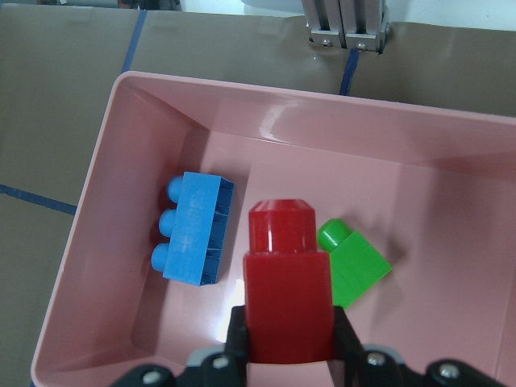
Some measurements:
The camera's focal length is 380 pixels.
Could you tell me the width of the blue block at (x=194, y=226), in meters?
0.060m.
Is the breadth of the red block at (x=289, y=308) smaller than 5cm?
Yes.
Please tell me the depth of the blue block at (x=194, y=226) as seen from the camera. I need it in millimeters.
329mm.
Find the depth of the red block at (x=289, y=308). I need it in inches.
5.5in.
